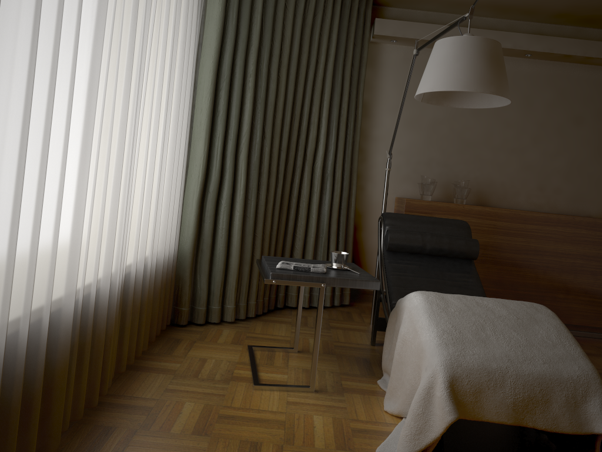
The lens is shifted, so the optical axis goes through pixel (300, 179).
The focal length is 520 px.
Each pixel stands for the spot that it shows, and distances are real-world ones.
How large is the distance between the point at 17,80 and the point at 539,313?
6.78 ft

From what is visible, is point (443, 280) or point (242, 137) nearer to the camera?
point (443, 280)

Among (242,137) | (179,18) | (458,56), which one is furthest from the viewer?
(242,137)

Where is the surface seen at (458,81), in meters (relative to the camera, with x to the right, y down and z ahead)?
(0.70, -0.44, 2.32)

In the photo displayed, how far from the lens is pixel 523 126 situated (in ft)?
14.3

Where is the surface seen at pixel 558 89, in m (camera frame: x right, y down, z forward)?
(2.16, -0.76, 4.36)

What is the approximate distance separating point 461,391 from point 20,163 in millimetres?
1545

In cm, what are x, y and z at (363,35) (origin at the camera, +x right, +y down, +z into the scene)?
(50, -115, 414)

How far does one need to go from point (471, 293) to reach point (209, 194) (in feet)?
5.39

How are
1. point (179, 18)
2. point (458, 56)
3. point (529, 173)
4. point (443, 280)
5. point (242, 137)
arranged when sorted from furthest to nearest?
point (529, 173) > point (242, 137) > point (443, 280) > point (179, 18) > point (458, 56)

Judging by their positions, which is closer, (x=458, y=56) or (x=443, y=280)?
(x=458, y=56)

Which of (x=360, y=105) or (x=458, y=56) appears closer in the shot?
(x=458, y=56)

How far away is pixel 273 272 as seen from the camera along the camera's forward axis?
235 cm

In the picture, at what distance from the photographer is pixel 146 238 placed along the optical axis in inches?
92.9

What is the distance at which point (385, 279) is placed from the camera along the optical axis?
3.06 meters

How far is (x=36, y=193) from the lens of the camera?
4.40ft

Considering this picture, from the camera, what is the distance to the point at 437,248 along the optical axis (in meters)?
3.14

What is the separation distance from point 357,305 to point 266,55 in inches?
82.5

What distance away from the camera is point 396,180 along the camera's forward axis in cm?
435

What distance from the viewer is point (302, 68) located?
3666 mm

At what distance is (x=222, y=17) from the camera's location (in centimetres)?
310

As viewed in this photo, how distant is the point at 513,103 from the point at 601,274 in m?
1.50

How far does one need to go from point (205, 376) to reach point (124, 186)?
3.25ft
